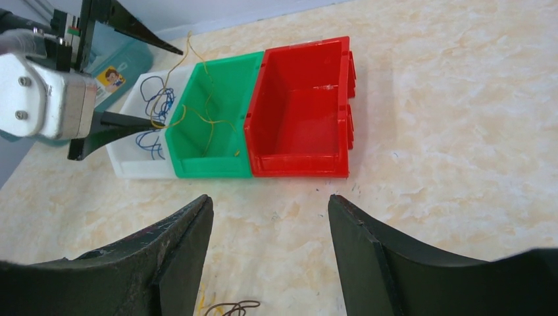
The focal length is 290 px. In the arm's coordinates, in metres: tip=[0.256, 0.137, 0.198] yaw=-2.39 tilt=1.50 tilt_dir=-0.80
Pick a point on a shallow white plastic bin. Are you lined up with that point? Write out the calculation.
Shallow white plastic bin: at (138, 164)
Where the gripper would land if it went straight down: (336, 280)
Error right in the image ≈ -0.269 m
Error up in the image ≈ 0.178 m
Image right, in the arm's axes = (cos(yaw), sin(yaw)) = (cos(-2.39), sin(-2.39)) = (-0.731, -0.683)
Image up, in the arm's axes = (-sin(yaw), cos(yaw)) = (0.683, -0.731)
Move = error right × image right + error up × image up = -0.269 × (-0.731, -0.683) + 0.178 × (0.683, -0.731) = (0.318, 0.054) m
New position = tip + move = (0.256, 0.137) + (0.318, 0.054) = (0.574, 0.191) m
Length of the move = √(0.318² + 0.054²) = 0.323 m
Lined up (within 0.02 m)? 0.323 ≥ 0.02, so no
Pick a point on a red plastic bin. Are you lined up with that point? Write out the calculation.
Red plastic bin: at (299, 116)
Where the gripper would land if it went straight down: (336, 280)
Error right in the image ≈ -0.026 m
Error up in the image ≈ 0.232 m
Image right, in the arm's axes = (cos(yaw), sin(yaw)) = (cos(-2.39), sin(-2.39)) = (-0.731, -0.683)
Image up, in the arm's axes = (-sin(yaw), cos(yaw)) = (0.683, -0.731)
Move = error right × image right + error up × image up = -0.026 × (-0.731, -0.683) + 0.232 × (0.683, -0.731) = (0.177, -0.152) m
New position = tip + move = (0.256, 0.137) + (0.177, -0.152) = (0.433, -0.015) m
Length of the move = √(0.177² + (-0.152)²) = 0.233 m
Lined up (within 0.02 m)? 0.233 ≥ 0.02, so no
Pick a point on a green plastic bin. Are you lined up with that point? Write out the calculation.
Green plastic bin: at (220, 161)
Where the gripper would land if it went straight down: (336, 280)
Error right in the image ≈ -0.125 m
Error up in the image ≈ 0.147 m
Image right, in the arm's axes = (cos(yaw), sin(yaw)) = (cos(-2.39), sin(-2.39)) = (-0.731, -0.683)
Image up, in the arm's axes = (-sin(yaw), cos(yaw)) = (0.683, -0.731)
Move = error right × image right + error up × image up = -0.125 × (-0.731, -0.683) + 0.147 × (0.683, -0.731) = (0.192, -0.022) m
New position = tip + move = (0.256, 0.137) + (0.192, -0.022) = (0.448, 0.115) m
Length of the move = √(0.192² + (-0.022)²) = 0.193 m
Lined up (within 0.02 m)? 0.193 ≥ 0.02, so no
